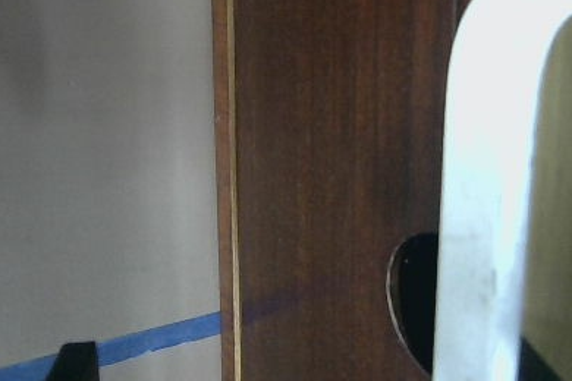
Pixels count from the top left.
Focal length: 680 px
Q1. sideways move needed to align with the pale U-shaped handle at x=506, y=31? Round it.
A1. right: 3 centimetres

